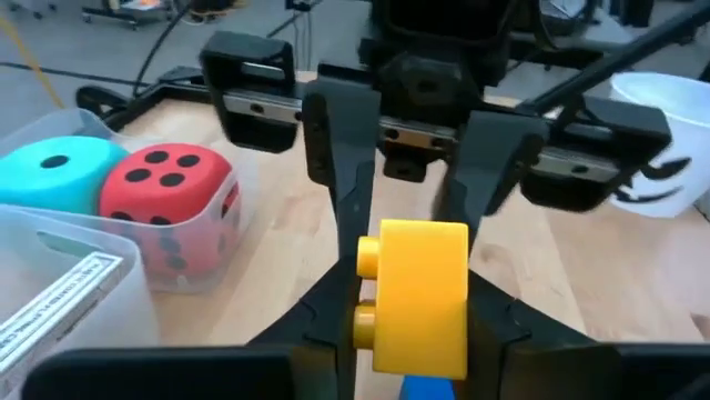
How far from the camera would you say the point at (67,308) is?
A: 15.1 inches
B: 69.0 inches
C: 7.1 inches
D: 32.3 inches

C

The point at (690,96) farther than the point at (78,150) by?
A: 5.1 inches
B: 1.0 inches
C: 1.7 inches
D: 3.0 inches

A

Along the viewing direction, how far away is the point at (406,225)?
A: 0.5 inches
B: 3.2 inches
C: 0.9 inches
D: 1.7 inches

B

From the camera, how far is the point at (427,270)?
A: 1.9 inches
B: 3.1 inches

B

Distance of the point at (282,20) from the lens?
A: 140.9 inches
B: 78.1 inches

A

